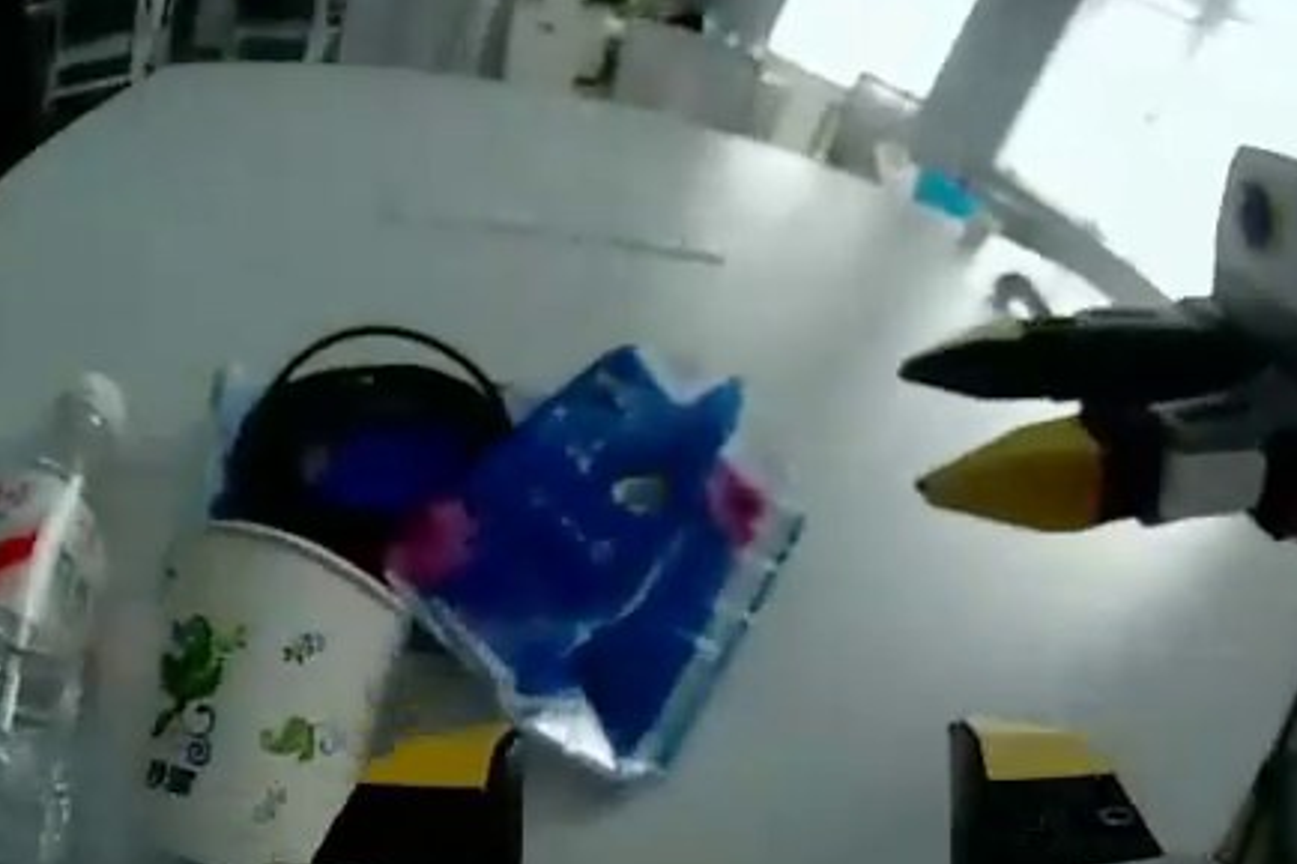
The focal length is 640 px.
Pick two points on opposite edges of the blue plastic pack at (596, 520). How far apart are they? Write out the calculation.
Physical size ~ 10.8 cm
Edges: (512, 434), (728, 657)
Size in pixels = sqrt((728 - 512)**2 + (657 - 434)**2) = 310 px
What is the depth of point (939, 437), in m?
0.447
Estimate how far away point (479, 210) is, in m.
0.452
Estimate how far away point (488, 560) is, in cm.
18.4
